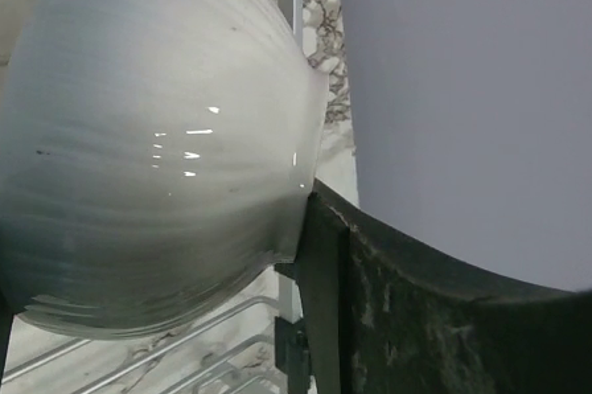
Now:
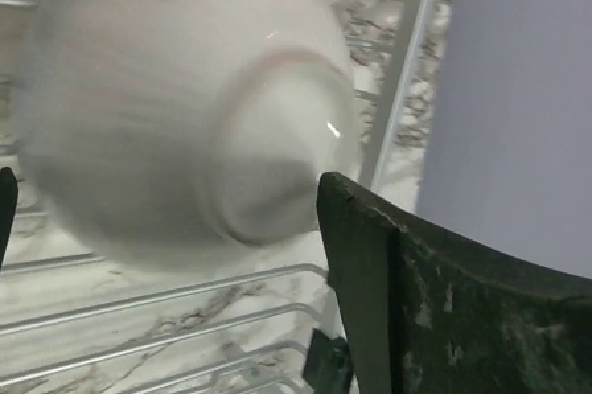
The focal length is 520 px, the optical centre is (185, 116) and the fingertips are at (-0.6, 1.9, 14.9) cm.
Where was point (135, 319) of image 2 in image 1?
[104, 356]
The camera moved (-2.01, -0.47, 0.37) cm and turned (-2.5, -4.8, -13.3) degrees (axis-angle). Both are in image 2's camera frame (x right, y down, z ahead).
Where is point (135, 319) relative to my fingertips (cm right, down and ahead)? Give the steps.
In image 1: (104, 356)
Lens distortion: small
Without the rotation = (104, 356) rotated by (2.5, 4.8, 13.3) degrees = (100, 307)
Parallax in x = 100 − 135 = -35 px
Pixels from centre = 100 − 185 = -85 px
Depth = (focal length × move right − pixels from centre × move ahead) ÷ parallax = (520 × (-2.01) − (-85) × 0.37) ÷ (-35) = (-1045.2 − (-31.45)) ÷ (-35) = -1013.75 ÷ (-35) = 29.0 cm
Right of the camera = (x − centre x) × depth ÷ focal length = (135 − 185) × 29.0 ÷ 520 = -2.8 cm
Down from the camera = (y − centre y) × depth ÷ focal length = (319 − 116) × 29.0 ÷ 520 = 11.3 cm
From the fingertips = (right, down, depth) − fingertips = (-2.8, 11.3, 29.0) − (-0.6, 1.9, 14.9) = (-2.2, 9.4, 14.1) cm
If I closed now, would that point be between the fingertips? no
